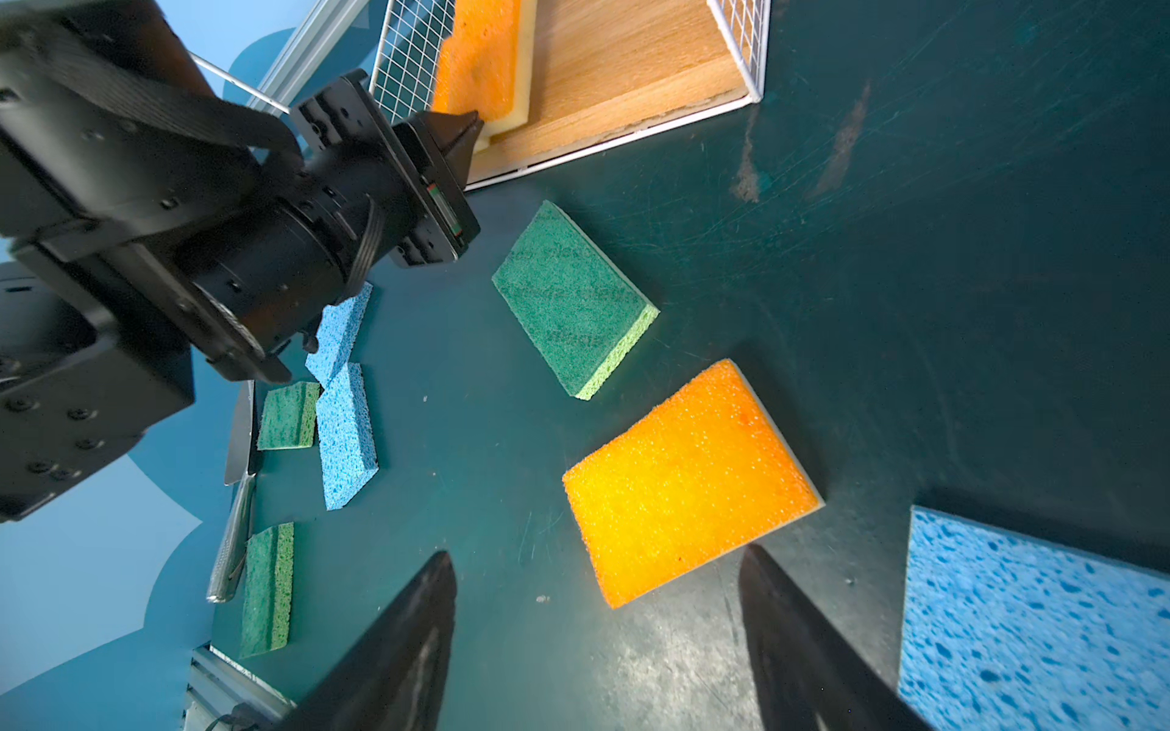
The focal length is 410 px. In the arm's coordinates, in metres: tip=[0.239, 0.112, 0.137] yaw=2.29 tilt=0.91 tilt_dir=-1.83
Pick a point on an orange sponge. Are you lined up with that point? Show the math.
Orange sponge: at (701, 480)
Spot straight below the gripper: (735, 521)
Gap right in the image ~ -0.014 m
Gap up in the image ~ 0.015 m
Image right, in the arm's axes = (cos(yaw), sin(yaw)) = (cos(2.29), sin(2.29)) = (-0.659, 0.752)
Image up, in the arm's axes = (-sin(yaw), cos(yaw)) = (-0.752, -0.659)
Move = gap right * image right + gap up * image up = -0.014 * (-0.659, 0.752) + 0.015 * (-0.752, -0.659) = (-0.002, -0.020) m
Goal = tip + move = (0.239, 0.112) + (-0.002, -0.020) = (0.237, 0.092) m
Length of the move = sqrt((-0.002)**2 + (-0.020)**2) = 0.02010 m
Lined up (within 0.02 m)? 0.02010 >= 0.02, so no
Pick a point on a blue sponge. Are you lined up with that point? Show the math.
Blue sponge: at (343, 412)
Spot straight below the gripper: (735, 521)
Gap right in the image ~ -0.395 m
Gap up in the image ~ 0.065 m
Image right, in the arm's axes = (cos(yaw), sin(yaw)) = (cos(2.29), sin(2.29)) = (-0.659, 0.752)
Image up, in the arm's axes = (-sin(yaw), cos(yaw)) = (-0.752, -0.659)
Move = gap right * image right + gap up * image up = -0.395 * (-0.659, 0.752) + 0.065 * (-0.752, -0.659) = (0.211, -0.340) m
Goal = tip + move = (0.239, 0.112) + (0.211, -0.340) = (0.450, -0.228) m
Length of the move = sqrt(0.211**2 + (-0.340)**2) = 0.400 m
Lined up (within 0.02 m)? 0.400 >= 0.02, so no
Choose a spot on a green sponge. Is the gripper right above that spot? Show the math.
Green sponge: at (582, 313)
Spot straight below the gripper: (735, 521)
Gap right in the image ~ -0.082 m
Gap up in the image ~ 0.105 m
Image right, in the arm's axes = (cos(yaw), sin(yaw)) = (cos(2.29), sin(2.29)) = (-0.659, 0.752)
Image up, in the arm's axes = (-sin(yaw), cos(yaw)) = (-0.752, -0.659)
Move = gap right * image right + gap up * image up = -0.082 * (-0.659, 0.752) + 0.105 * (-0.752, -0.659) = (-0.025, -0.131) m
Goal = tip + move = (0.239, 0.112) + (-0.025, -0.131) = (0.214, -0.019) m
Length of the move = sqrt((-0.025)**2 + (-0.131)**2) = 0.133 m
Lined up (within 0.02 m)? 0.133 >= 0.02, so no
